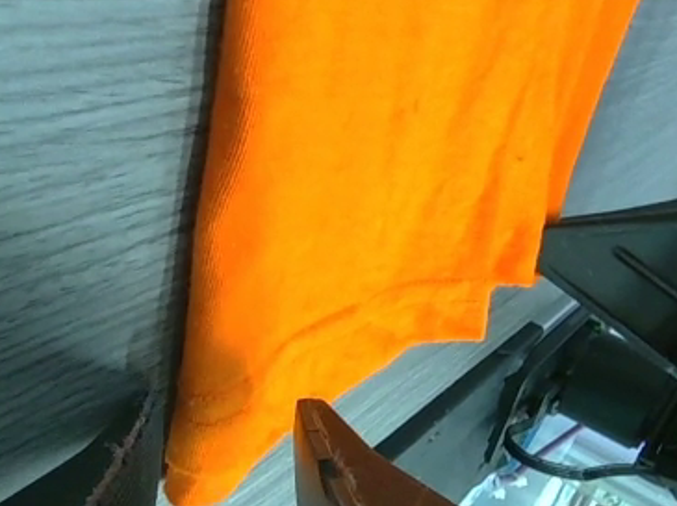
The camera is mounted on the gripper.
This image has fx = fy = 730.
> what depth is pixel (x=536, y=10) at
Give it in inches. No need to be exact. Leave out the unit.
8
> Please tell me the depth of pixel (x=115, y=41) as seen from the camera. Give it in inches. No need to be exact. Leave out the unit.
4
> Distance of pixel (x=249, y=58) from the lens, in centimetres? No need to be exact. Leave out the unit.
12
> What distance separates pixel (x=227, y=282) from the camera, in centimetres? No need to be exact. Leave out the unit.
14
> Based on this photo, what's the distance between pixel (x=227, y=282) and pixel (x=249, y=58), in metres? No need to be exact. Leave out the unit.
0.04
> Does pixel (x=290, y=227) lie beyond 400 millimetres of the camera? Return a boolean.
False
